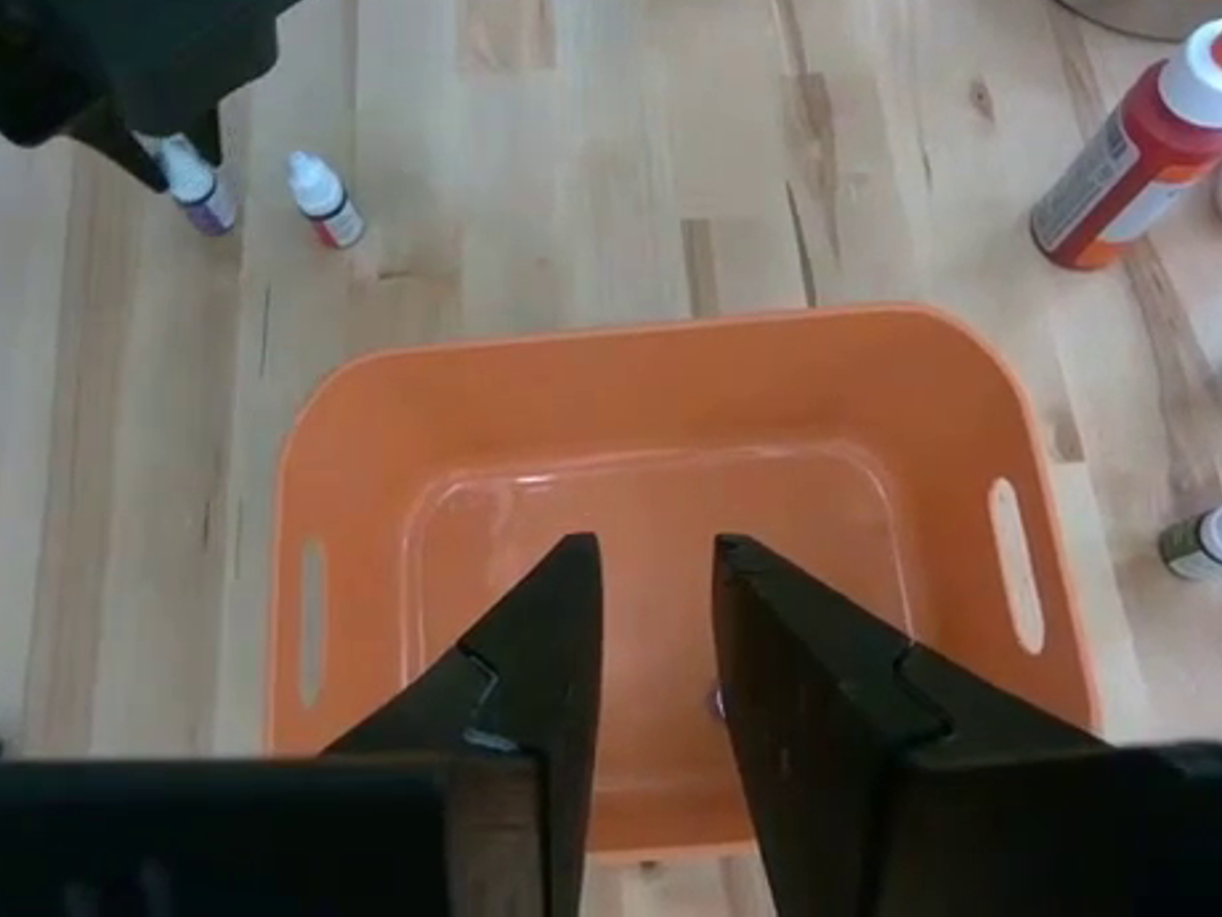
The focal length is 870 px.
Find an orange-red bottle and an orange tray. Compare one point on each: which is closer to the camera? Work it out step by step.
Orange-red bottle: pixel (1175, 123), depth ≈ 25.4 cm
Orange tray: pixel (822, 434), depth ≈ 30.1 cm
Depths: 25.4 < 30.1
Answer: orange-red bottle
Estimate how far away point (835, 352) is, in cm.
25.7
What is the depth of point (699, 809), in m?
0.27
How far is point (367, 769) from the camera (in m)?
0.04
